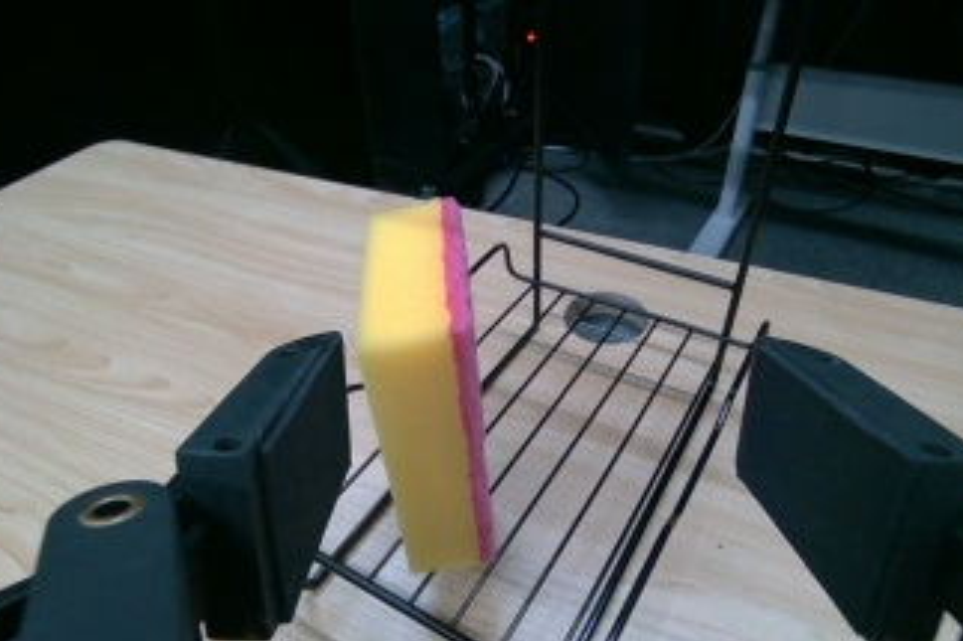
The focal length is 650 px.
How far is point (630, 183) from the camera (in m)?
1.77
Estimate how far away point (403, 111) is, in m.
1.44
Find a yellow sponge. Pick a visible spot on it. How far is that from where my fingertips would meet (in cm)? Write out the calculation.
Where the fingertips would meet: pixel (542, 395), depth ≈ 11.2 cm
Yellow sponge: pixel (421, 392), depth ≈ 17.1 cm
Ahead = object depth - fingertip depth = 17.1 - 11.2 = 5.9 cm
Right of the fingertips ≈ -2.7 cm
Down from the fingertips ≈ 0.3 cm
Total distance = √(ahead² + right² + down²) = √(5.9² + (-2.7)² + 0.3²) = 6.5 cm
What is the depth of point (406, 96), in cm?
141.2
